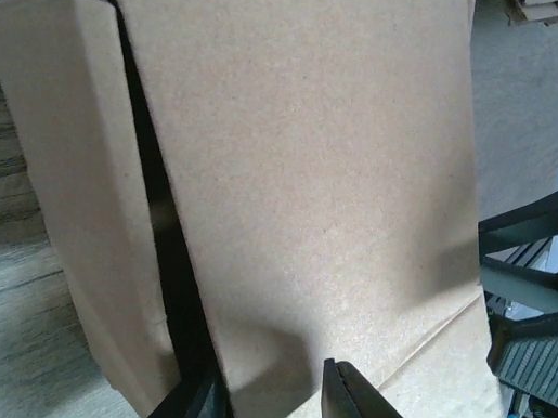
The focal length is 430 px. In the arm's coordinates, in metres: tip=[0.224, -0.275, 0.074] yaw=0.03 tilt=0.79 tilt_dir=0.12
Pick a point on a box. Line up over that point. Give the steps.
Box: at (296, 98)
Spot straight below the gripper: (273, 386)
Error right in the image ≈ 0.008 m
Error up in the image ≈ 0.062 m
Image right, in the arm's axes = (cos(yaw), sin(yaw)) = (cos(0.03), sin(0.03)) = (1.000, 0.030)
Image up, in the arm's axes = (-sin(yaw), cos(yaw)) = (-0.030, 1.000)
Move = error right × image right + error up × image up = 0.008 × (1.000, 0.030) + 0.062 × (-0.030, 1.000) = (0.006, 0.062) m
Target = tip + move = (0.224, -0.275) + (0.006, 0.062) = (0.230, -0.213) m
Distance to move = √(0.006² + 0.062²) = 0.062 m
Lined up already (within 0.02 m)? 0.062 ≥ 0.02, so no
